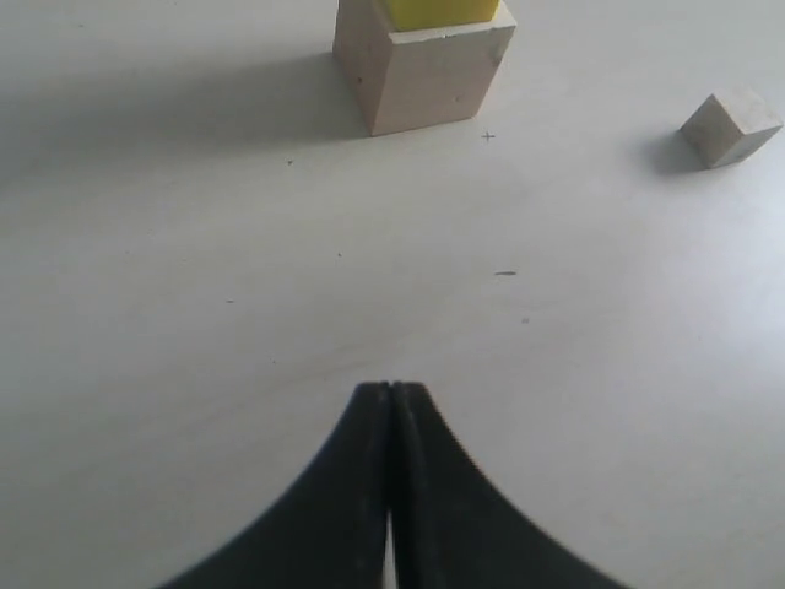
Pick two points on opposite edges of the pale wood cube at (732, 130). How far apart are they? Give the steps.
Actual size ≈ 5.0 cm
Opposite edges: (706, 101), (752, 152)
Apparent size = √((752 - 706)² + (152 - 101)²) = 69 px
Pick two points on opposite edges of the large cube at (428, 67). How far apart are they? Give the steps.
Actual size ≈ 10.2 cm
Opposite edges: (342, 66), (495, 69)
Apparent size = √((495 - 342)² + (69 - 66)²) = 153 px
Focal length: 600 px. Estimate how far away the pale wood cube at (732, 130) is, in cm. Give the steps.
Distance from the camera = focal length × actual size / apparent size = 600 × 5.0 / 69 = 43.5 cm
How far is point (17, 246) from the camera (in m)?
0.323
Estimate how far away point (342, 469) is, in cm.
8.4
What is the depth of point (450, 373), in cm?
33.1
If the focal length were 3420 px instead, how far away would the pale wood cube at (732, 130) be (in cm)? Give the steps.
Distance from the camera = focal length × actual size / apparent size = 3420 × 5.0 / 69 = 247.8 cm
